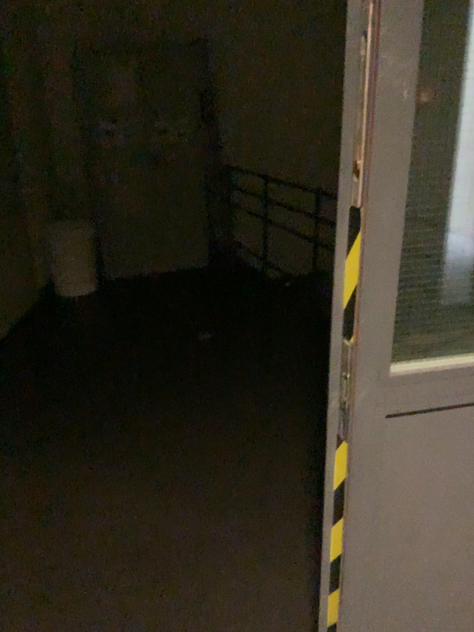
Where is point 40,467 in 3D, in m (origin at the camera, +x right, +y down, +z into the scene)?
(-0.87, 0.67, 2.54)

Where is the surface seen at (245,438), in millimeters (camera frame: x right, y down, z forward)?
(39, 582, 2722)

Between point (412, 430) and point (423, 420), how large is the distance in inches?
1.1

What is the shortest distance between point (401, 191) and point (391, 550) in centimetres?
72

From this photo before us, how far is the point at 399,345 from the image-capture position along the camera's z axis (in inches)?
40.2

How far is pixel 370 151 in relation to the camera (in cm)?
85

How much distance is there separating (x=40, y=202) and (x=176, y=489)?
339 cm

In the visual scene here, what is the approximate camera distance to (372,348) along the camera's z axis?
0.97m

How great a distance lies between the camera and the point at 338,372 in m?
1.03

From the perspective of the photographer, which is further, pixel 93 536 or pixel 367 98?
pixel 93 536

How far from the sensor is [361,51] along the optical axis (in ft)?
2.68

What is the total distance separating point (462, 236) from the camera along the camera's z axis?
97 centimetres

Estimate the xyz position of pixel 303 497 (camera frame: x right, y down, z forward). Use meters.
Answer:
(0.27, 0.74, 2.35)

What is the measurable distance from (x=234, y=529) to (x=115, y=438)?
2.83 ft

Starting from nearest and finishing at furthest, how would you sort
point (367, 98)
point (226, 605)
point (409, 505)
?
1. point (367, 98)
2. point (409, 505)
3. point (226, 605)

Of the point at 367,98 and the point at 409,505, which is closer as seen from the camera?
the point at 367,98

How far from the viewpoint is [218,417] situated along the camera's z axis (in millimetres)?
2913

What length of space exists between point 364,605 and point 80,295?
3953 mm

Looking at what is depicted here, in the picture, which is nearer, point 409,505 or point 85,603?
point 409,505

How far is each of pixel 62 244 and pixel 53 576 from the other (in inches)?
125

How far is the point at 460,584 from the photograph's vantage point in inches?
49.1

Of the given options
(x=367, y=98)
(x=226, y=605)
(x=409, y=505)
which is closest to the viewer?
(x=367, y=98)

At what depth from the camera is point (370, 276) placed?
926 millimetres
